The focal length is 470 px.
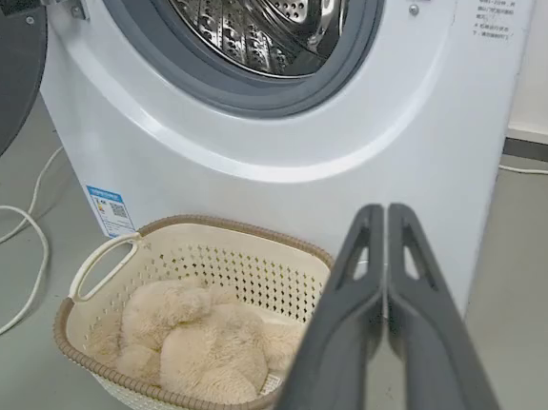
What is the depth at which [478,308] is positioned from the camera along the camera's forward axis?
0.681 m

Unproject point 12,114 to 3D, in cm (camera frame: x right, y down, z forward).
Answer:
(-29.2, -10.4, 59.7)

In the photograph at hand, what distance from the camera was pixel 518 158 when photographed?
0.955 m

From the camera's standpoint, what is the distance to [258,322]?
615 millimetres

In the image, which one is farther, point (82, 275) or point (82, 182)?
point (82, 182)

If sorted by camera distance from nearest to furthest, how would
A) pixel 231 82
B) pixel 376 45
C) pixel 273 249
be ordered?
1. pixel 376 45
2. pixel 231 82
3. pixel 273 249

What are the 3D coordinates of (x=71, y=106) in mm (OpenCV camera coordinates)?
(-262, -133, 684)

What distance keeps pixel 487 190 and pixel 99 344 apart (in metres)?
0.481

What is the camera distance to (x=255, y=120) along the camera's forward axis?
567mm

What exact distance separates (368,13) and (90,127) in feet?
1.424

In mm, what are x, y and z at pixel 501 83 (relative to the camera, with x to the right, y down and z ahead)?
(195, -106, 374)

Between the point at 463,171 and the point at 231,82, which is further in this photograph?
the point at 231,82

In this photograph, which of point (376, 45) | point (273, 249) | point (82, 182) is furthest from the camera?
point (82, 182)

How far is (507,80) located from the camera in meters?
0.369

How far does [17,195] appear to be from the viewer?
1060 mm

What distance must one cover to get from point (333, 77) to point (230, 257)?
31.9cm

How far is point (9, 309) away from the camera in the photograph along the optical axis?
31.80 inches

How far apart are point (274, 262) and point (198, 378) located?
0.572ft

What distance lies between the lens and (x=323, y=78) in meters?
0.483

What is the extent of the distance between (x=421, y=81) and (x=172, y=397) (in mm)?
392

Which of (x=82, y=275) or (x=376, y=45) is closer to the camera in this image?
(x=376, y=45)

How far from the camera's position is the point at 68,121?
0.706 metres

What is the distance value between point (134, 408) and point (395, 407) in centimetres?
30.4
